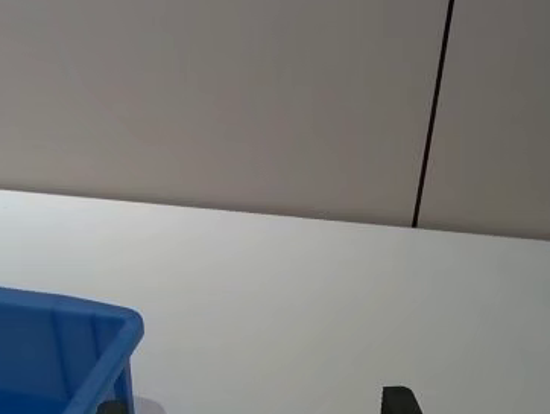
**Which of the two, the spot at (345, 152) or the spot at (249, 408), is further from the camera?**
Between the spot at (345, 152) and the spot at (249, 408), the more distant from the lens is the spot at (345, 152).

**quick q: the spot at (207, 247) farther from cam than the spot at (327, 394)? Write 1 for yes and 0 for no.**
1

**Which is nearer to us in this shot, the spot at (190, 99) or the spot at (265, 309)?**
Comparing the spot at (190, 99) with the spot at (265, 309), the nearer to the camera is the spot at (265, 309).

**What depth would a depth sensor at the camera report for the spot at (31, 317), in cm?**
The distance between the lens and the spot at (31, 317) is 31.6 centimetres.

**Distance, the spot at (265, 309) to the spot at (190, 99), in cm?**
Between the spot at (265, 309) and the spot at (190, 99), the distance is 21.5 centimetres.

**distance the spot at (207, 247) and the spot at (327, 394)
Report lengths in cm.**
Taking depth into account, the spot at (207, 247) and the spot at (327, 394) are 19.5 centimetres apart.

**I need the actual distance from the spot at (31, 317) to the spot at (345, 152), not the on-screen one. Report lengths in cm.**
The vector from the spot at (31, 317) to the spot at (345, 152) has a length of 32.5 centimetres.

